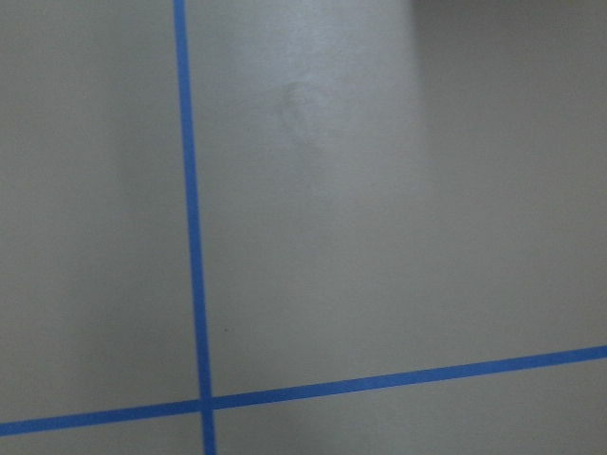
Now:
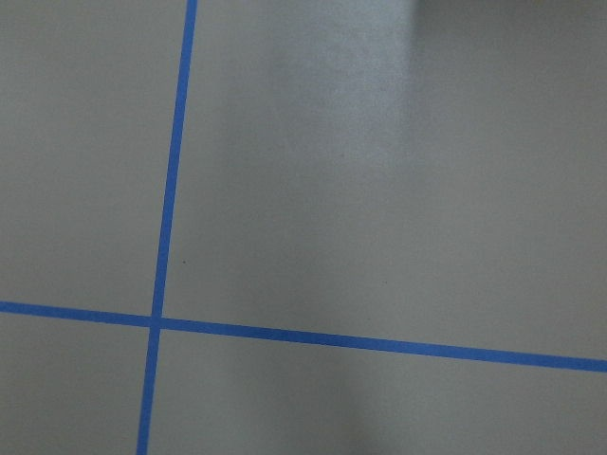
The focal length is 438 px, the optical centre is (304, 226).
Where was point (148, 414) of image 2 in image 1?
out of view
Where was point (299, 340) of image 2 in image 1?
[368, 389]
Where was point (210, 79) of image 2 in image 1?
[216, 128]
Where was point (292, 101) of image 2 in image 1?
[309, 138]
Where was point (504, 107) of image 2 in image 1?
[520, 110]
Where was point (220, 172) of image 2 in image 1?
[247, 225]
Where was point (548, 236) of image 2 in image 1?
[590, 229]
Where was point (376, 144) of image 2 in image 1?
[404, 168]
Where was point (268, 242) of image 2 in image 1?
[314, 290]
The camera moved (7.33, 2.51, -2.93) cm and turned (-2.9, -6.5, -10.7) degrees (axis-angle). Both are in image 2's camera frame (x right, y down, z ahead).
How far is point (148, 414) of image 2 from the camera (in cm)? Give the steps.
In image 1: out of view, so can't triangulate
Estimated depth ~ 39.4 cm
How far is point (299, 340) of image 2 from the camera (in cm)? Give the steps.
In image 1: (368, 389)
Lens distortion: small
With the camera's turn undone = (368, 389) rotated by (2.9, 6.5, 10.7) degrees = (388, 381)
Parallax in x = 388 - 299 = 89 px
Pixels from centre = 388 - 304 = 84 px
Depth = (focal length * move right - pixels from centre * move ahead) / parallax = (438 * 7.33 - 84 * (-2.93)) / 89 = (3210.54 - (-246.12)) / 89 = 3456.66 / 89 = 38.8 cm
